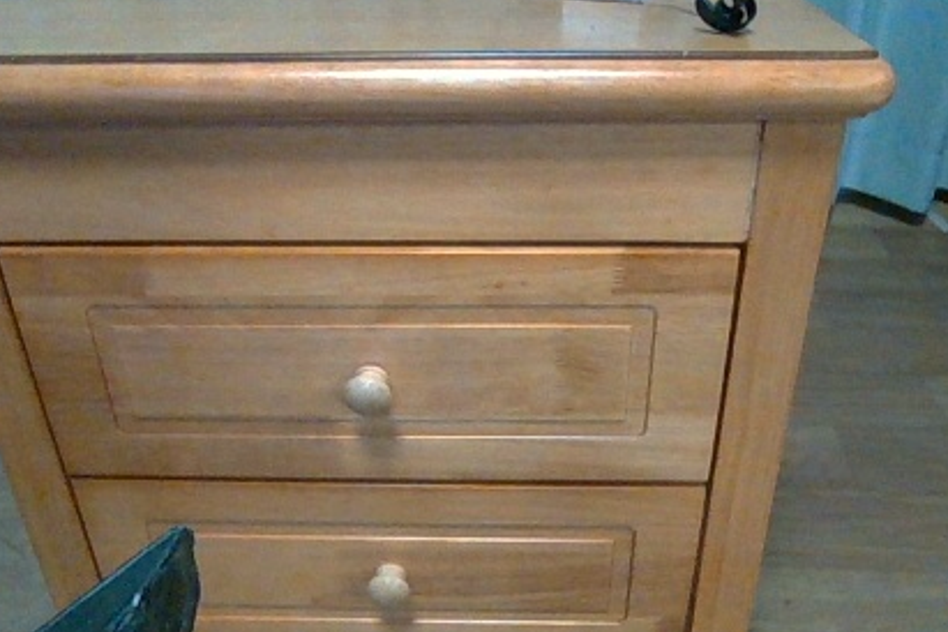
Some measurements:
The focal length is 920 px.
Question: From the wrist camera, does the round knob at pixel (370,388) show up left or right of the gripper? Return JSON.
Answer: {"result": "left"}

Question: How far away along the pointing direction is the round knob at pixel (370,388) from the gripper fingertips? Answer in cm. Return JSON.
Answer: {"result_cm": 31.9}

